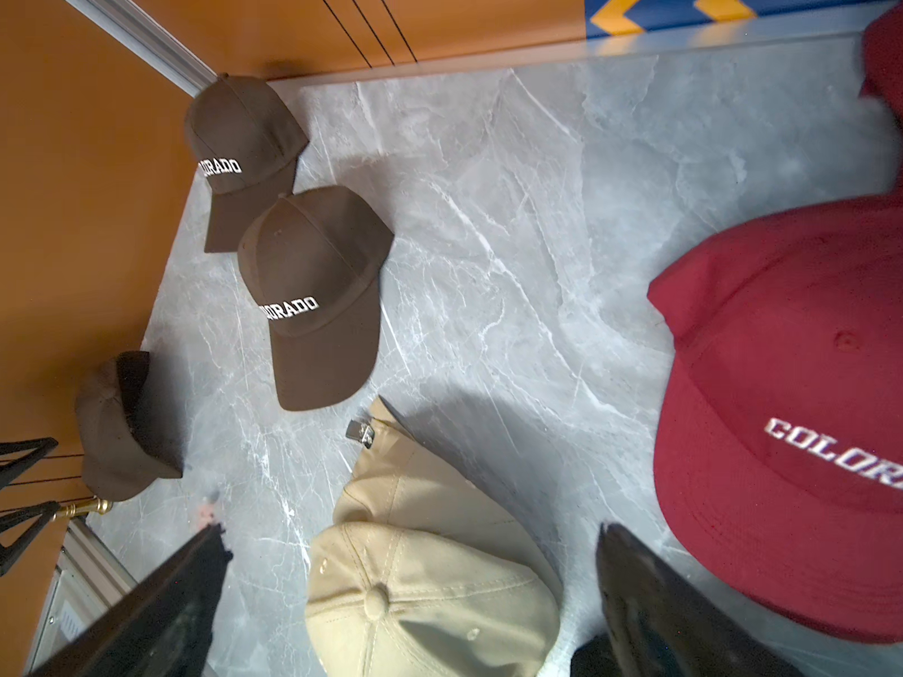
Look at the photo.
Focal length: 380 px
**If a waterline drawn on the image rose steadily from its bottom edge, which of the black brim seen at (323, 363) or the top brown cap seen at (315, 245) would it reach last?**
the top brown cap

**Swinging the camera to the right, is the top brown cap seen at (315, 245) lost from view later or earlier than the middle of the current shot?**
earlier

